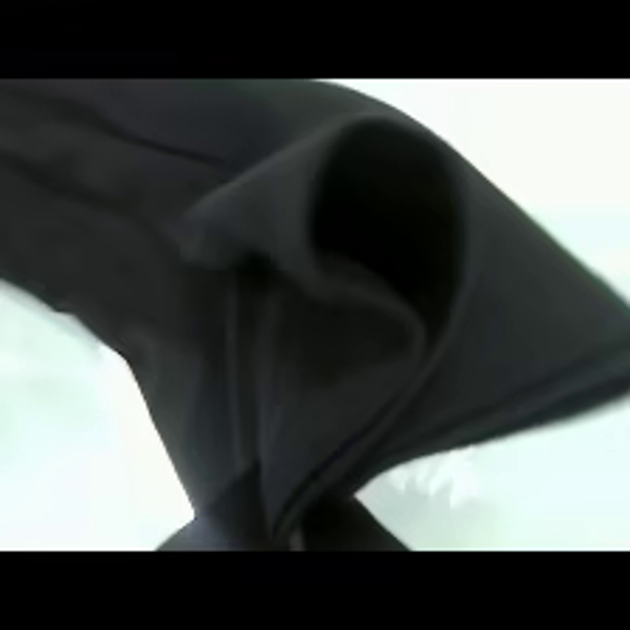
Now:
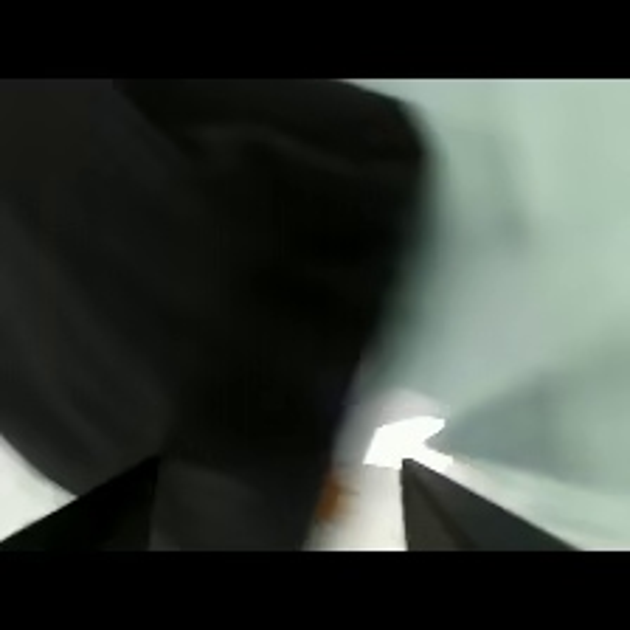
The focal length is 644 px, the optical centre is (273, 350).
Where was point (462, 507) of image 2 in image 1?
on the gripper
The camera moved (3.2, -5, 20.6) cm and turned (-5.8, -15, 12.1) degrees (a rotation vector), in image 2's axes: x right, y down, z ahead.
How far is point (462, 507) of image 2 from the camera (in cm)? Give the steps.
In image 1: it moves with the camera, so can't triangulate
Depth by eye ≈ 15.5 cm
